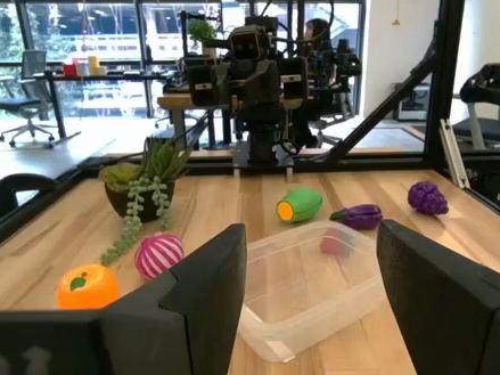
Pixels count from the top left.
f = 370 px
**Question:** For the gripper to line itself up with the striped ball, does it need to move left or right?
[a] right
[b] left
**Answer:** [b] left

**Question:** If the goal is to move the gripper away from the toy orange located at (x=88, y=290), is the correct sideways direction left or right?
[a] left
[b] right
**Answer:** [b] right

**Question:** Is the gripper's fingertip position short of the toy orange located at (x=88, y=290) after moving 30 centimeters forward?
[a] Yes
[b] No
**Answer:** [b] No

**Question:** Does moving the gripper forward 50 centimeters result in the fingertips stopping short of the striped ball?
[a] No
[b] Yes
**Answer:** [a] No

